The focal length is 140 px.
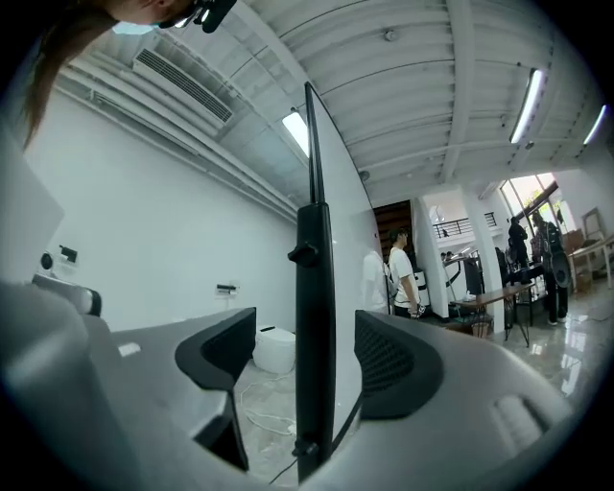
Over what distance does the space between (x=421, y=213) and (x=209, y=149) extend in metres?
3.539

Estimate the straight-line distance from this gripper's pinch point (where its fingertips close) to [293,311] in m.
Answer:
2.812

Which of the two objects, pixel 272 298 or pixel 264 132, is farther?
pixel 272 298

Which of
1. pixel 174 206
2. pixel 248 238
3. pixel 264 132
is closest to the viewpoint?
pixel 174 206

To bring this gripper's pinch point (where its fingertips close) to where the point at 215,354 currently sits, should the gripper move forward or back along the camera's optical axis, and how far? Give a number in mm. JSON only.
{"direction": "back", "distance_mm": 57}

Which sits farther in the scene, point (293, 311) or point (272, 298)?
point (293, 311)

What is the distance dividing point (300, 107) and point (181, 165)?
62.15 inches

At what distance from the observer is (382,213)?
119.31 inches

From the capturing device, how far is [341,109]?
4.047 feet

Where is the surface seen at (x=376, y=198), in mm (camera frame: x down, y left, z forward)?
(-772, -1339, 2451)

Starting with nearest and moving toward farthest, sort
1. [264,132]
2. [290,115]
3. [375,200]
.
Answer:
[290,115] → [264,132] → [375,200]

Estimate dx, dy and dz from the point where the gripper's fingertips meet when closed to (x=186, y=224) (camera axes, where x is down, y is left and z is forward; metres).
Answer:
(-0.233, 1.324, 1.263)

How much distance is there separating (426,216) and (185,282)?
370.0cm

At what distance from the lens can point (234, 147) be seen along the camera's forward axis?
166.1cm

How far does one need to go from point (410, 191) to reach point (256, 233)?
278.7 centimetres

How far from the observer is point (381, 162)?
1730mm

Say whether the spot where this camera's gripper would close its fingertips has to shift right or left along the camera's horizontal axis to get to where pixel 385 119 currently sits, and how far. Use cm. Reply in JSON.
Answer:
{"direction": "right", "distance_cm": 96.4}

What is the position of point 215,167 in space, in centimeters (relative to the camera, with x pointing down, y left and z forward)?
(-101.3, 122.2, 168.5)

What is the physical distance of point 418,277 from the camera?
246.8 cm

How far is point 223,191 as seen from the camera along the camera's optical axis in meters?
1.872

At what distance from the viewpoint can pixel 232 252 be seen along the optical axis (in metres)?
1.838

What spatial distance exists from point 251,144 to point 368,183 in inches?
81.86

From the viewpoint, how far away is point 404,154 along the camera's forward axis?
5.615ft

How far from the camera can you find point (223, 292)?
1.585 meters

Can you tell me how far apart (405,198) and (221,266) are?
3210 mm

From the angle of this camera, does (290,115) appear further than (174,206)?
No

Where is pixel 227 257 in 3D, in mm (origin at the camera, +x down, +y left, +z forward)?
(220, 997, 1758)
